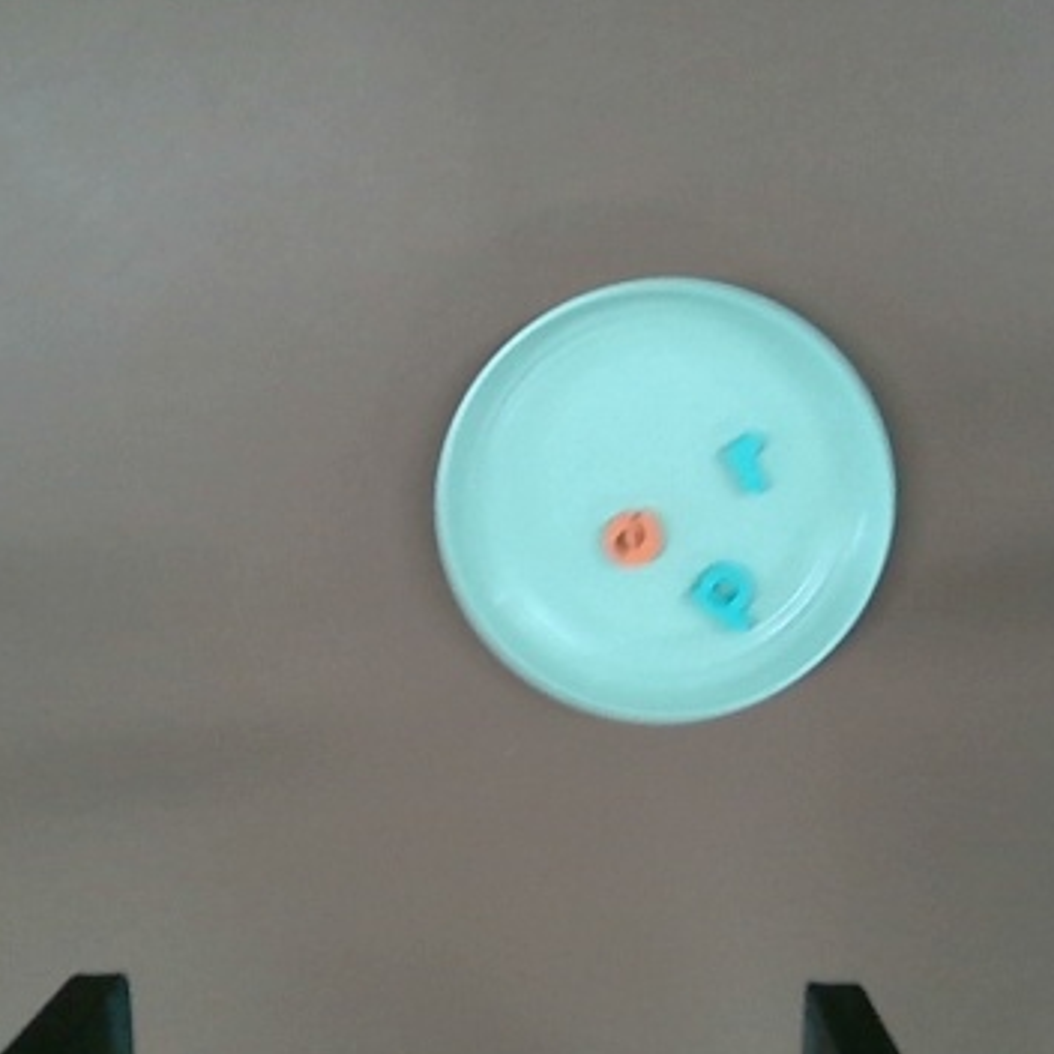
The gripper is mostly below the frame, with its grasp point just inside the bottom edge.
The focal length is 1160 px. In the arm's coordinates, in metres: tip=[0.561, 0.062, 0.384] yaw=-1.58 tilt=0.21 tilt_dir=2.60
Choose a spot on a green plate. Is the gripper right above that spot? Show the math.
Green plate: pixel (549, 468)
Where the gripper would land: (611, 474)
Gap right in the picture ≈ -0.028 m
Gap up in the picture ≈ 0.003 m
Picture right, in the arm's axes = (cos(yaw), sin(yaw)) = (cos(-1.58), sin(-1.58)) = (-0.009, -1.000)
Picture up, in the arm's axes = (-sin(yaw), cos(yaw)) = (1.000, -0.009)
Move = gap right × picture right + gap up × picture up = -0.028 × (-0.009, -1.000) + 0.003 × (1.000, -0.009) = (0.003, 0.028) m
New position = tip + move = (0.561, 0.062) + (0.003, 0.028) = (0.564, 0.090) m
Distance to move = √(0.003² + 0.028²) = 0.028 m
Lined up (within 0.02 m)? 0.028 ≥ 0.02, so no
